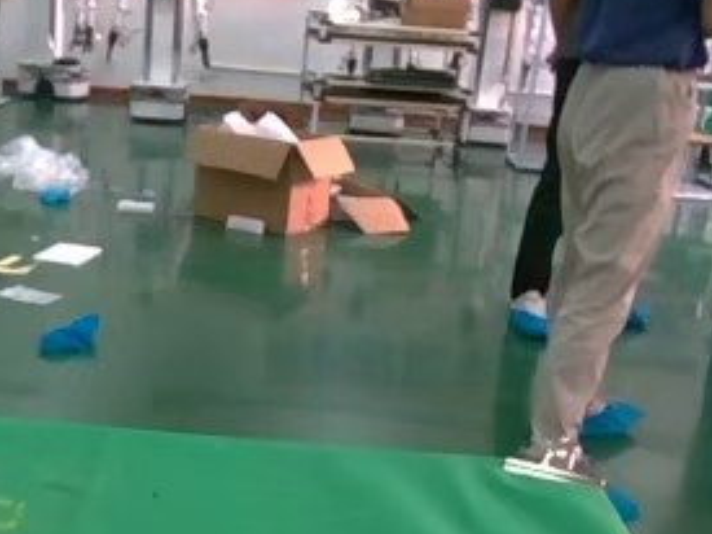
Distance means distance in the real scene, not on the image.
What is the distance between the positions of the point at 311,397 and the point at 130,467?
213.4cm

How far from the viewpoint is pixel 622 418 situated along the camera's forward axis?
2.820 metres

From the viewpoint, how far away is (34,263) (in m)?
3.679

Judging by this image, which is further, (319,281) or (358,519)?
(319,281)

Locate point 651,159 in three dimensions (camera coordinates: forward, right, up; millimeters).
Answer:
(2257, 619, 224)

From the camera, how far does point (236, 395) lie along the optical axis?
2804 mm

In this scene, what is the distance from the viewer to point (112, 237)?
414.9cm

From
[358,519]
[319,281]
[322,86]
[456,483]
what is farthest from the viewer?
[322,86]

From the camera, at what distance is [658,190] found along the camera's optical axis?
2.286 metres

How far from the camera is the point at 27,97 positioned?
6526 millimetres

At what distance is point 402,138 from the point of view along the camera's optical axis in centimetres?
689.9

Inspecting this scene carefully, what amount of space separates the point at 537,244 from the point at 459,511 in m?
2.854

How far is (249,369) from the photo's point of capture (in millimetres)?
2986

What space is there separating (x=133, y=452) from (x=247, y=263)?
328.3cm

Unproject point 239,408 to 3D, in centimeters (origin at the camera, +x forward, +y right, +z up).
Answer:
(271.2, -31.7, -38.2)

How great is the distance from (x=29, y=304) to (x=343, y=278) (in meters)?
1.242

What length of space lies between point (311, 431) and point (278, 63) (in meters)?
4.386

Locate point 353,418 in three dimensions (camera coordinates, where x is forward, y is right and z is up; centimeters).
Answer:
(275.0, -1.1, -41.2)

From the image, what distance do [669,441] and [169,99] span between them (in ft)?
14.633

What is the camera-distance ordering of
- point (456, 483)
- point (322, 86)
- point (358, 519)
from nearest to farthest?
point (358, 519)
point (456, 483)
point (322, 86)

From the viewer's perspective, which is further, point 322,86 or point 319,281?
point 322,86

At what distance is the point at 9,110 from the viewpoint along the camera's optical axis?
20.177 feet
